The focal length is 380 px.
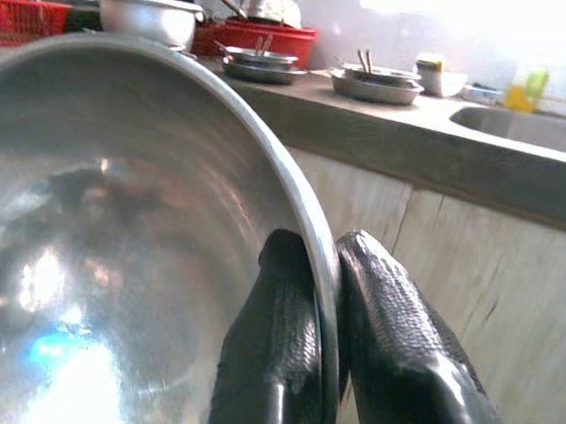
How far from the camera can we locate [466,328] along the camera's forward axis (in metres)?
0.619

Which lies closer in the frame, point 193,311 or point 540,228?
point 193,311

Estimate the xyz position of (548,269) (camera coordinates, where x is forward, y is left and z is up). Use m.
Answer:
(0.520, -0.368, -0.080)

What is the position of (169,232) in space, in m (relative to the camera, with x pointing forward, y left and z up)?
(0.130, 0.039, -0.007)

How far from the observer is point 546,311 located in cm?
54.2

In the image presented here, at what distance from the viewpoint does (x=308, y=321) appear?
64mm

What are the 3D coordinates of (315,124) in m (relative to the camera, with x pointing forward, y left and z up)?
(0.615, -0.053, 0.142)

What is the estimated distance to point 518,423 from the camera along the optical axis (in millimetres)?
629

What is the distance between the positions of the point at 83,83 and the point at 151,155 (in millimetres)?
29

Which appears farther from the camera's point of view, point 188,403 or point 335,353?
point 188,403

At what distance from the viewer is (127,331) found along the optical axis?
0.129 m

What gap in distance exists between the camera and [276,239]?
0.083 m

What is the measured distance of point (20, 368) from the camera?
128 mm

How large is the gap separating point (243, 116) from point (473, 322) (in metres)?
0.646

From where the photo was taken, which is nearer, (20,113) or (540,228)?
(20,113)

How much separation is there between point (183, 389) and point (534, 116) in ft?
3.302

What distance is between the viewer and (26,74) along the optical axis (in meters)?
0.110

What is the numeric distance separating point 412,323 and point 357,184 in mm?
581

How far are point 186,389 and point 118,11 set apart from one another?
34.71 inches

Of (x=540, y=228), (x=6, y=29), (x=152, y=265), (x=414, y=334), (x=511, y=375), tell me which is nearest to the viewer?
(x=414, y=334)

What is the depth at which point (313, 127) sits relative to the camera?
24.35 inches

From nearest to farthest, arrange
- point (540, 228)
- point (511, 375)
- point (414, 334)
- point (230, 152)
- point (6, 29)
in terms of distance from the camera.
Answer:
point (414, 334), point (230, 152), point (540, 228), point (511, 375), point (6, 29)

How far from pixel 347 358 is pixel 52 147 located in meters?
0.121
